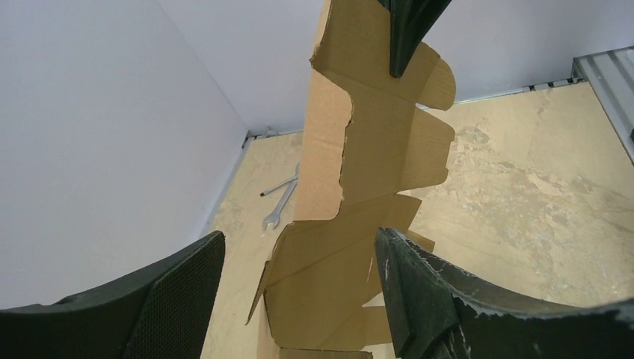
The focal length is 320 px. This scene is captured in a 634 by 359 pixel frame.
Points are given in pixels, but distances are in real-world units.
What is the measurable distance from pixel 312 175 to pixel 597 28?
0.647 m

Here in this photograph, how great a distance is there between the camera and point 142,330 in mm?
82

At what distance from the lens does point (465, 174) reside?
518 millimetres

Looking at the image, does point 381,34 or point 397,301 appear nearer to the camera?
point 397,301

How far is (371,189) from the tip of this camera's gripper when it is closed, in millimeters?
130

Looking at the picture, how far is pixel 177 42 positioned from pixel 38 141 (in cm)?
35.6

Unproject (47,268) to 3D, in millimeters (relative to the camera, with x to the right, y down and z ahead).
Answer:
(-388, 123, 452)

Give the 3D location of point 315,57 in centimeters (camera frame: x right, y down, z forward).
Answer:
(-0.3, -6.6, 17.3)

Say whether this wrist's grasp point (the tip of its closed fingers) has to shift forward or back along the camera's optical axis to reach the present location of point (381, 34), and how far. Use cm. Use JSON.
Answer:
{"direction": "forward", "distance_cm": 7.0}

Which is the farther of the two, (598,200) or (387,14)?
(598,200)

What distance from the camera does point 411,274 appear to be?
0.372 ft

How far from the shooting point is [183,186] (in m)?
0.678

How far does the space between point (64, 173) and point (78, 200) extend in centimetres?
4.4

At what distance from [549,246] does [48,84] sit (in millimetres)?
733

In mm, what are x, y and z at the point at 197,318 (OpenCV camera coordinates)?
(-45, 50, 117)

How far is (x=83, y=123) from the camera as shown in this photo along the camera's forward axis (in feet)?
1.687

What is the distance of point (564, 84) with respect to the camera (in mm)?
561

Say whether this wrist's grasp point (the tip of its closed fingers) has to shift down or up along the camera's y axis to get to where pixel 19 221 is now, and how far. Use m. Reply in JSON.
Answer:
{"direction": "down", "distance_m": 0.030}

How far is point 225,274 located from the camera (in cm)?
57.7

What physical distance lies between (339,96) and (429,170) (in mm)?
209

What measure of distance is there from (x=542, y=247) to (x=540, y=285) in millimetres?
52

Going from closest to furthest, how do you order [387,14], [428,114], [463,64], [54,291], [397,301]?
[397,301]
[387,14]
[428,114]
[54,291]
[463,64]

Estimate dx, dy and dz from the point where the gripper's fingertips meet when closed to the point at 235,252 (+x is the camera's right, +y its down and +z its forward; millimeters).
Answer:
(-153, 109, 454)

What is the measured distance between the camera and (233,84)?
789 mm

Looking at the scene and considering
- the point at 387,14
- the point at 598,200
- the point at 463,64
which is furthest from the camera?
the point at 463,64

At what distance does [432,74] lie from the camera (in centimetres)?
30.1

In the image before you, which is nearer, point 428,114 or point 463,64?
point 428,114
